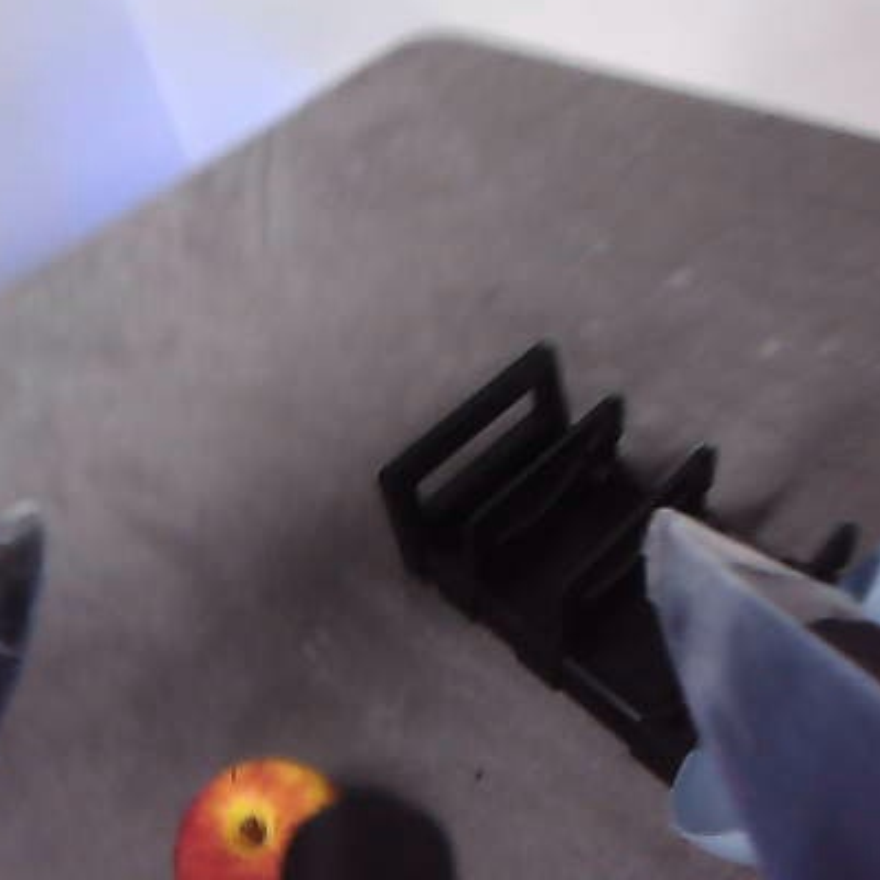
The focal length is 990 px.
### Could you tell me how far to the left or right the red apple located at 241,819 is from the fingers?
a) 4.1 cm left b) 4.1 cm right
a

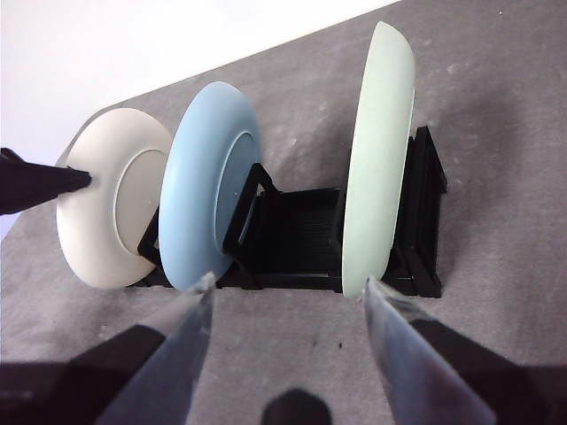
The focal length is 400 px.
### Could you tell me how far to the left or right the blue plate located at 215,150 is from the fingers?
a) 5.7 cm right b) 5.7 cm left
b

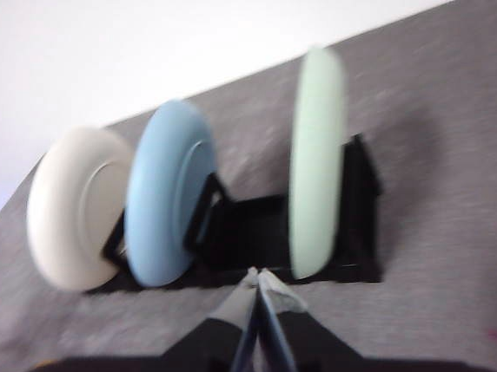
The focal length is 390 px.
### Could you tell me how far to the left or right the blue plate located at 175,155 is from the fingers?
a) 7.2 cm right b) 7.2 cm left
b

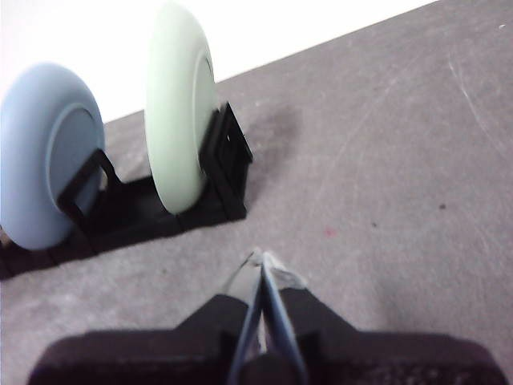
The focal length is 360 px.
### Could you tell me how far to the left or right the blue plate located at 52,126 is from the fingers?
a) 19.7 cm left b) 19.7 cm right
a

